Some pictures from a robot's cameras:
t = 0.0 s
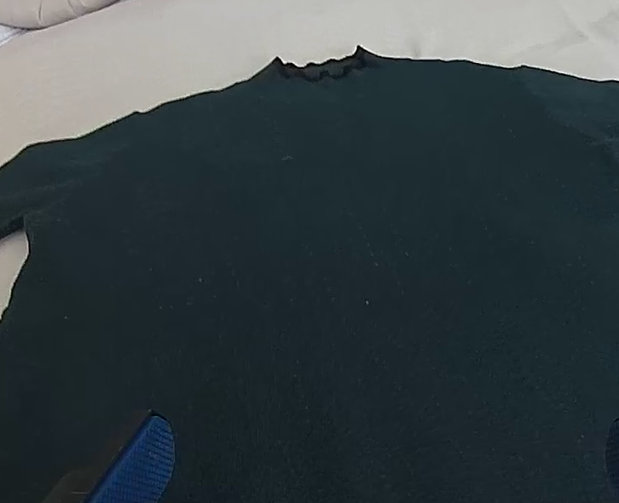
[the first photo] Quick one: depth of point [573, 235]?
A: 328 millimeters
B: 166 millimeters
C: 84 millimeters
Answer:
A
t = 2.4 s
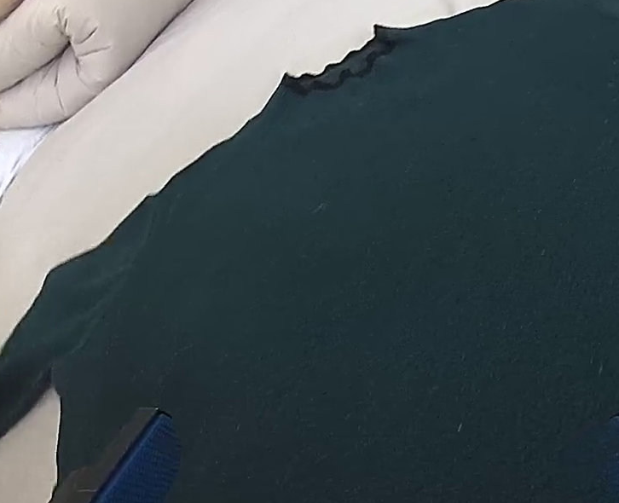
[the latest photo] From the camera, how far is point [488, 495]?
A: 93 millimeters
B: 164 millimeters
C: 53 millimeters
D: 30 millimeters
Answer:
B
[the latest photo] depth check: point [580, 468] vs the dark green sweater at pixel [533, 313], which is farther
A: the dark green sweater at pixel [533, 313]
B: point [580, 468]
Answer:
A
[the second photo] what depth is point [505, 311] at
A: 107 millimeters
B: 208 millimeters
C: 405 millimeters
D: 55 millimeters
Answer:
B
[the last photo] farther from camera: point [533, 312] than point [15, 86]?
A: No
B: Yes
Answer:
A
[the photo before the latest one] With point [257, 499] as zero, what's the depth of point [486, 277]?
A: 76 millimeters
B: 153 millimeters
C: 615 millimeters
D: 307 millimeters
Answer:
A
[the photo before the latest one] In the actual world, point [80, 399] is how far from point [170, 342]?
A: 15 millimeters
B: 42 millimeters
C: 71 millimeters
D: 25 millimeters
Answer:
C
